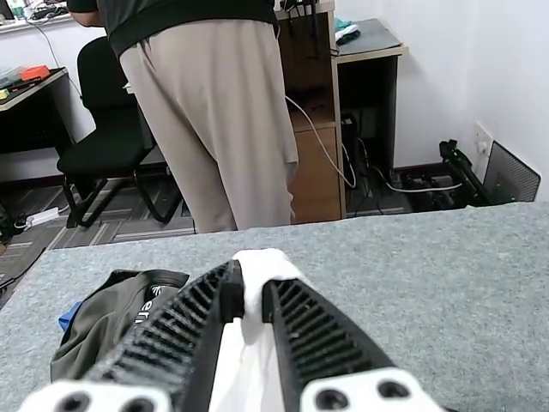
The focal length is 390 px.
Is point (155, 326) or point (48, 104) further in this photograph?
point (48, 104)

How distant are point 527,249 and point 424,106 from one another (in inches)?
52.00

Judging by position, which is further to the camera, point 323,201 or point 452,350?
point 323,201

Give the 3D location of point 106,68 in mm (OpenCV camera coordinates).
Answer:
(-798, -682, 2001)

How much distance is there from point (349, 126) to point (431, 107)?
354 mm

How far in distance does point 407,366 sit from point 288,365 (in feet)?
1.241

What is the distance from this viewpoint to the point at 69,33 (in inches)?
79.52

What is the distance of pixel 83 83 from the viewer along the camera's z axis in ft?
6.735

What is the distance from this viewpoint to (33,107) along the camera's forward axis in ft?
7.113

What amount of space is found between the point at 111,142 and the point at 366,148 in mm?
1262

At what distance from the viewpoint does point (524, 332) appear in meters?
0.403

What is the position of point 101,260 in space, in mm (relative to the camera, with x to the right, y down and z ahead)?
(-291, 105, 706)

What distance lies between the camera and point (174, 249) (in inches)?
26.83

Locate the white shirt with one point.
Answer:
(258, 269)

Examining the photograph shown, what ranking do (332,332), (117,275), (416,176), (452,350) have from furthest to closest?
(416,176) → (117,275) → (452,350) → (332,332)

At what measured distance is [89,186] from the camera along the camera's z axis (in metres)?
2.270

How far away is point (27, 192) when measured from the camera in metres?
2.547

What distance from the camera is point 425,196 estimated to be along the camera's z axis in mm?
1679
